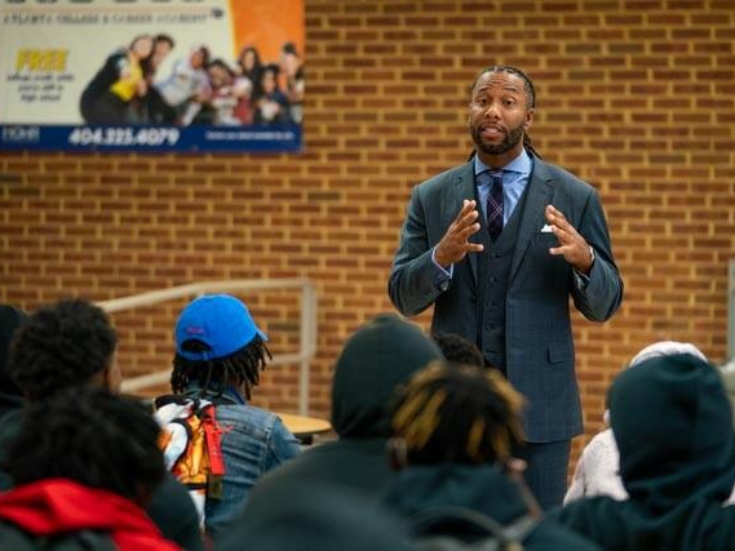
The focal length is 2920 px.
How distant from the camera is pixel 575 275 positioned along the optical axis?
28.5 ft

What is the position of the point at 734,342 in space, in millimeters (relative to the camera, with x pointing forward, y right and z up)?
(16114, 2026, -371)

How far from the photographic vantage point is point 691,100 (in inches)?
643

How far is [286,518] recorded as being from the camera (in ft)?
9.74

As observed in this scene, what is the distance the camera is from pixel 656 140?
16.4 m

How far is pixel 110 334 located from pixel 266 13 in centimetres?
1067

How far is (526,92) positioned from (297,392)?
853cm

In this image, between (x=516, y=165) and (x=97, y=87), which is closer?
(x=516, y=165)

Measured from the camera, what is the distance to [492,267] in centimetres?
883

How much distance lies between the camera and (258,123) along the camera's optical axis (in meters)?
17.3

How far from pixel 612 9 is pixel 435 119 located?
1239 millimetres

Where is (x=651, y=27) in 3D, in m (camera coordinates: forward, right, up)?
(16.36, 1.59, 1.39)

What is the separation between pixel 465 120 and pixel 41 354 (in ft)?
34.7

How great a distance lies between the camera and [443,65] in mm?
16831

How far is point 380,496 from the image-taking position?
4.24m

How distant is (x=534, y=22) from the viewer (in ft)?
54.4

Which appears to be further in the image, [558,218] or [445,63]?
[445,63]

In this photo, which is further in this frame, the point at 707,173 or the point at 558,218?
the point at 707,173

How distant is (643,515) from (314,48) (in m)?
11.7

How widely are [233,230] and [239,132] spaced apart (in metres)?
0.59

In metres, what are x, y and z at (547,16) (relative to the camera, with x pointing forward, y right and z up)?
(16.57, 1.02, 1.48)
